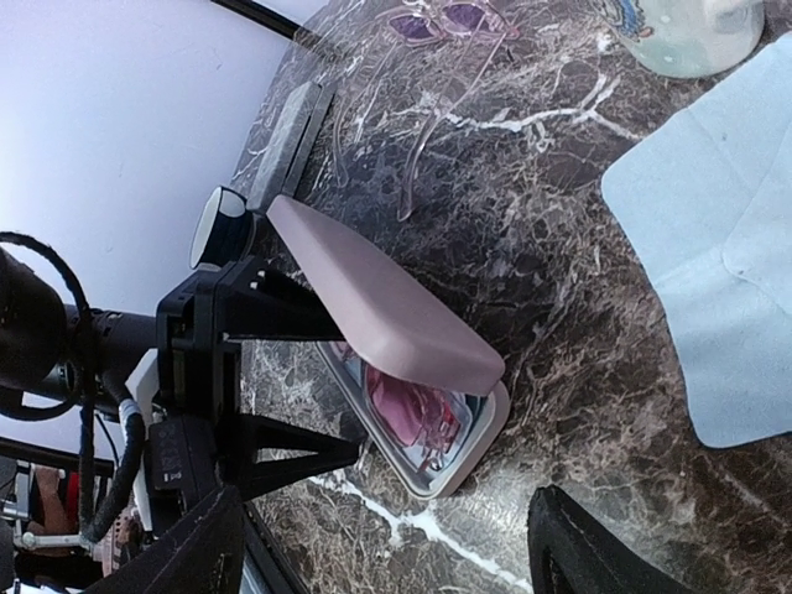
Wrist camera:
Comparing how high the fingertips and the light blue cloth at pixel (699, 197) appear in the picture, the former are lower.
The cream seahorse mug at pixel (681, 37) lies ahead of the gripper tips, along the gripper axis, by 8 centimetres.
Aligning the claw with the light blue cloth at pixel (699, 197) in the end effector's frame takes 12 centimetres to the right and 7 centimetres up.
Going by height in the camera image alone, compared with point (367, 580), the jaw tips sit higher.
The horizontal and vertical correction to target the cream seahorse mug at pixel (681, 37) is 11 centimetres to the right and 13 centimetres up.
